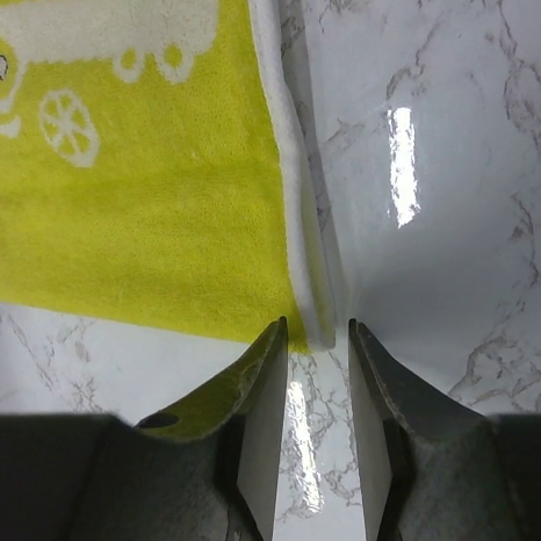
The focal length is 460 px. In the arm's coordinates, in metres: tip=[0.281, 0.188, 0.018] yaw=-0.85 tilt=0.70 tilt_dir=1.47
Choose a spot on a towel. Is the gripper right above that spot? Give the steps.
Towel: pixel (132, 187)
Where the gripper would land: (317, 332)
Offset right in the picture ≈ -0.082 m
Offset up in the picture ≈ 0.040 m
Picture right, in the arm's axes = (cos(yaw), sin(yaw)) = (cos(-0.85), sin(-0.85)) = (0.660, -0.751)
Picture up, in the arm's axes = (-sin(yaw), cos(yaw)) = (0.751, 0.660)
Move = offset right · picture right + offset up · picture up = -0.082 · (0.660, -0.751) + 0.040 · (0.751, 0.660) = (-0.024, 0.088) m
Target = tip + move = (0.281, 0.188) + (-0.024, 0.088) = (0.257, 0.276) m
Distance to move = √((-0.024)² + 0.088²) = 0.091 m
Lined up (within 0.02 m)? 0.091 ≥ 0.02, so no
